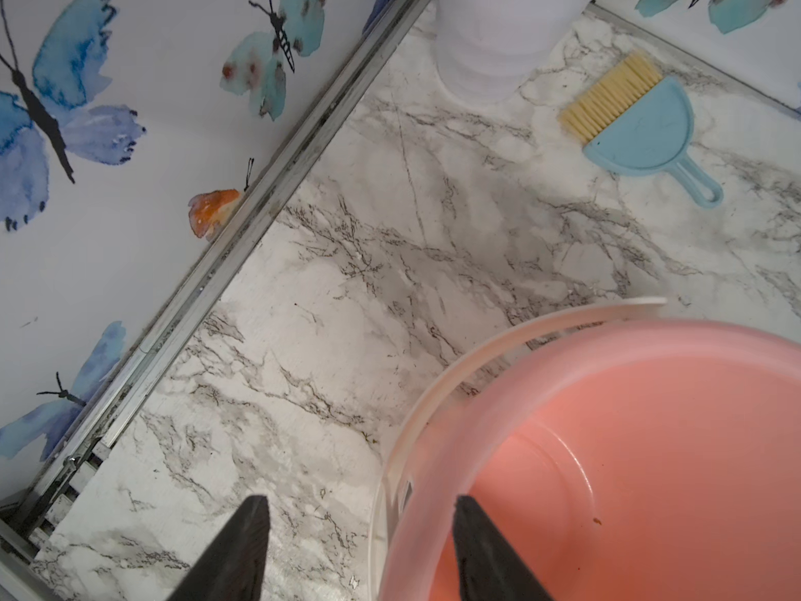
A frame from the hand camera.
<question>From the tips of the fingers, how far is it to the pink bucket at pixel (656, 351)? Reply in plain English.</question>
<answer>That's about 11.7 cm.</answer>
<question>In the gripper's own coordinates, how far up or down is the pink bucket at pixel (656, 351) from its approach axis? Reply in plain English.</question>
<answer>Move 2.1 cm up.</answer>
